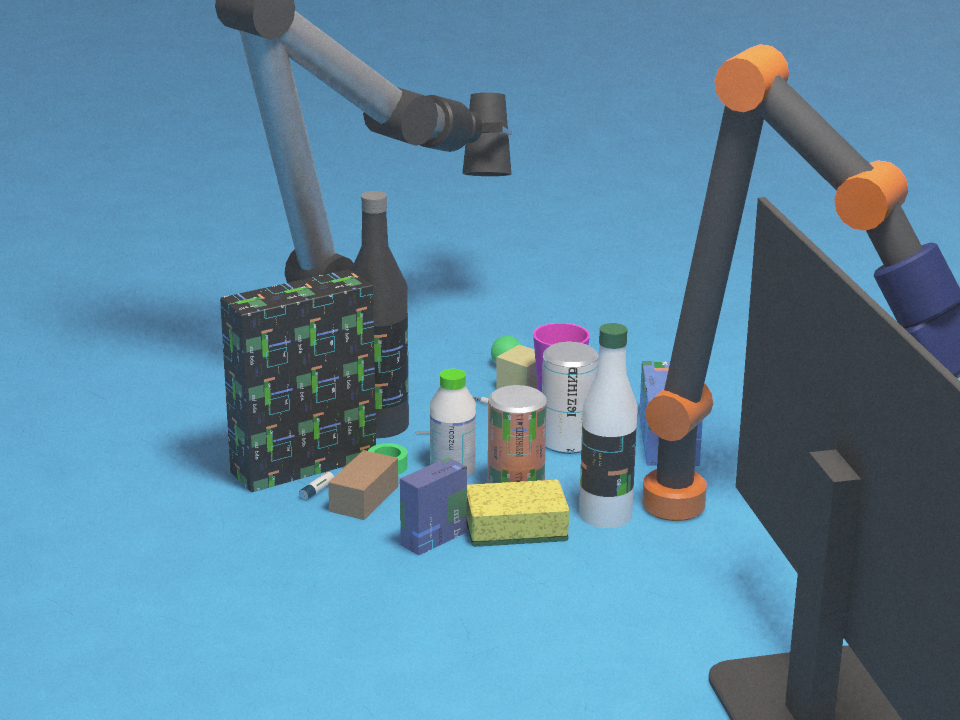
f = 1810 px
Depth to the cup at (488, 145), please.
Its depth is about 2.37 metres.
What's the camera's distance to the sponge at (517, 513)?
Depth: 1.97 metres.
The box at (299, 377) and the point at (887, 472): distance?
0.79 metres or so.
How far is the box at (299, 377) from me, looking through this camera?
Roughly 2.06 metres.
What's the distance from my viewpoint to the can at (516, 434)?
It's roughly 2.03 metres from the lens.
How far is the point at (315, 312) from where the picture was taken?
It's about 2.04 metres away.
